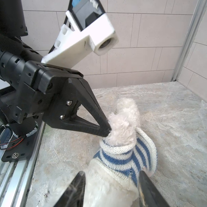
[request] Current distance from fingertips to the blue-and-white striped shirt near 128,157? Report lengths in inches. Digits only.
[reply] 3.1
